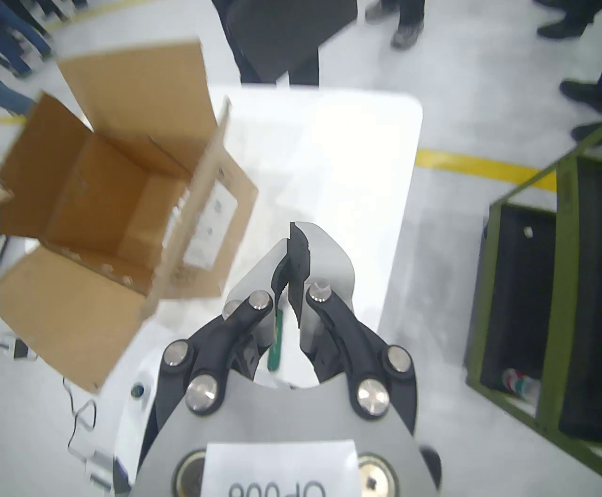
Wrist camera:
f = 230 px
### the green rack at (522,264) or the box at (71,277) nearer to camera
The box

### Range to the spot at (395,142)?
Around 43.3 centimetres

### For the spot at (157,320) and the spot at (89,300), which is farther from the camera?
The spot at (157,320)

### I want to know how far the spot at (415,297) is from the camera.
Around 91.1 centimetres

### Give me the depth of the spot at (262,273).
Around 10.4 centimetres

